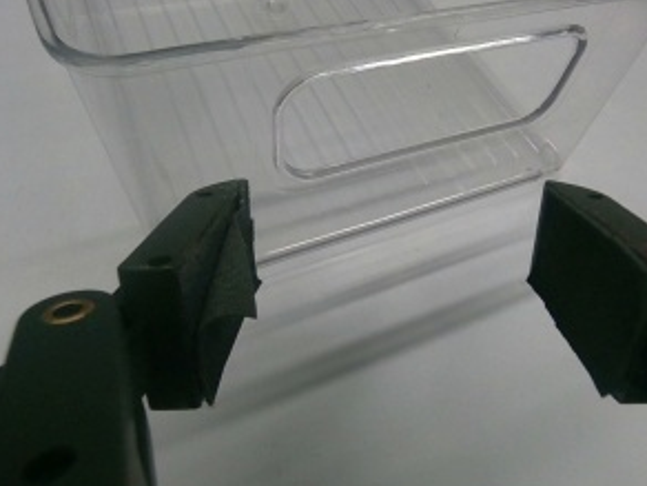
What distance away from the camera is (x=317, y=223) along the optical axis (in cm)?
16.3

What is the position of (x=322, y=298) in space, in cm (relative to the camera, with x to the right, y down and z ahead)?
(0.0, 1.7, 14.9)

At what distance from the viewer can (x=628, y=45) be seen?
129 mm

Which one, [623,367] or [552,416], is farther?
[552,416]

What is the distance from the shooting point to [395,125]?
0.19m

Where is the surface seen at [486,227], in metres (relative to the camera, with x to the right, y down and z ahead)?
(0.059, -0.006, 0.168)

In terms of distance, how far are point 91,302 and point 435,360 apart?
96 millimetres

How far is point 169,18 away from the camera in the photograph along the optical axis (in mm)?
219

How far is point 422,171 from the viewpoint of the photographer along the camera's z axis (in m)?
0.18

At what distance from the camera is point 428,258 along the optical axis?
16.0 cm

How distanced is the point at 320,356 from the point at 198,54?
0.288ft

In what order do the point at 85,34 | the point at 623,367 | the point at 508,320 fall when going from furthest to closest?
the point at 85,34 → the point at 508,320 → the point at 623,367

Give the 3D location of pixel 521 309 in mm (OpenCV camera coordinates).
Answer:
(65, 22, 151)

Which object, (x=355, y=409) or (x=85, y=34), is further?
(x=85, y=34)

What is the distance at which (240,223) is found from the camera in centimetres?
10.0

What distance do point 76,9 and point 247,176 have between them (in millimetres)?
160

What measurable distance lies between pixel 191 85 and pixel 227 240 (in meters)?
0.03

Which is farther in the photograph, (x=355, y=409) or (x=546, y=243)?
(x=355, y=409)

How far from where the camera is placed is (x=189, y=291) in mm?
80

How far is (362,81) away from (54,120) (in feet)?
0.38

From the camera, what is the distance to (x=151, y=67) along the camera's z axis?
0.08 meters

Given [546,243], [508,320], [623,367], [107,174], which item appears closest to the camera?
[623,367]

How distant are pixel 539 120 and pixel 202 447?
0.14 meters
